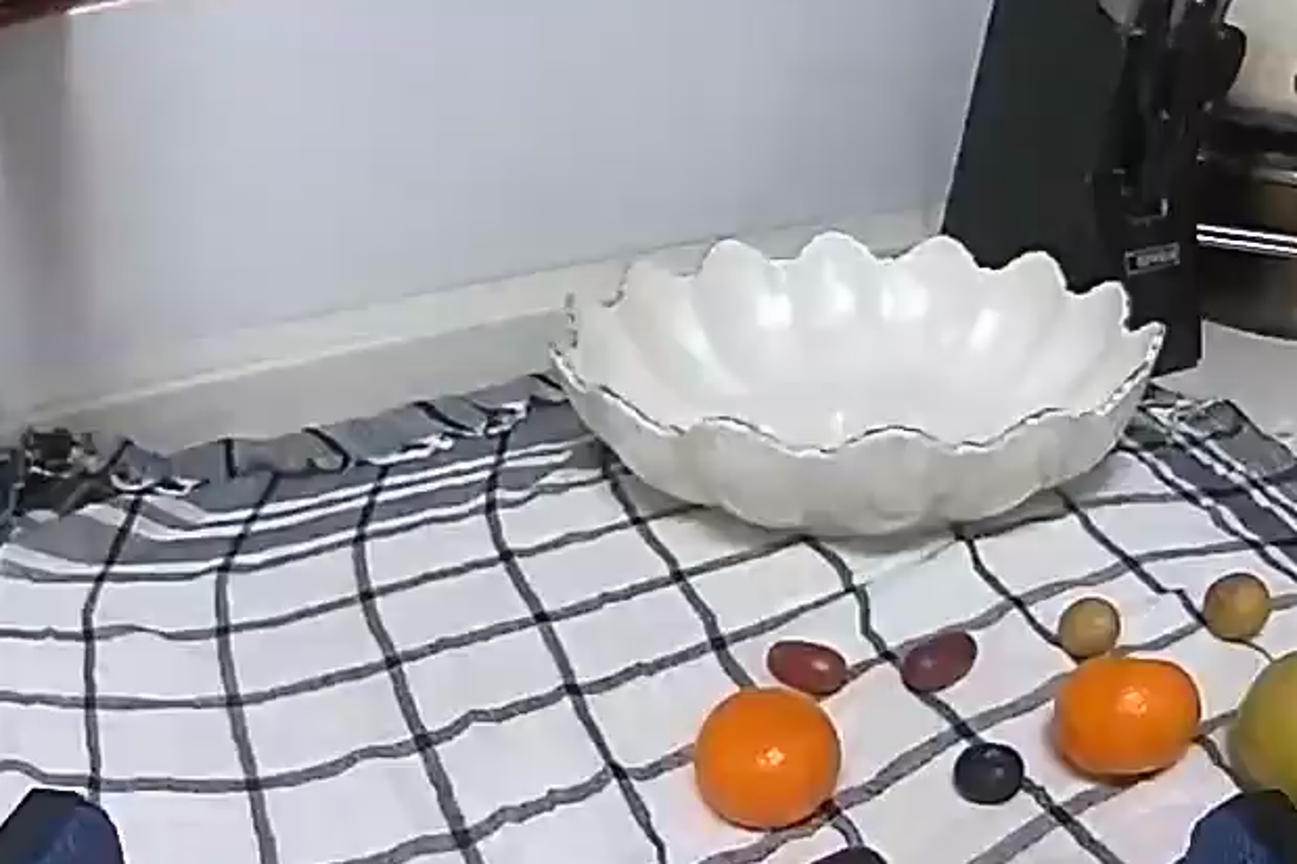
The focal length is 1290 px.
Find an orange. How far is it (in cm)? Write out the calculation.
Location: (768, 752)
Opposite edges: (693, 759), (839, 759)
Size in the image = 839 − 693 = 146 px
Actual size ≈ 4.4 cm
Depth = focal length × actual size ÷ size in the image = 1290 × 4.4 ÷ 146 = 38.9 cm
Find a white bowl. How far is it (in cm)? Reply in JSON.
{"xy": [837, 383], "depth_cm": 68.5}
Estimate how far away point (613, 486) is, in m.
0.603
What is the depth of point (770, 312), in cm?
70.7
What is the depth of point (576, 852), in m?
0.374
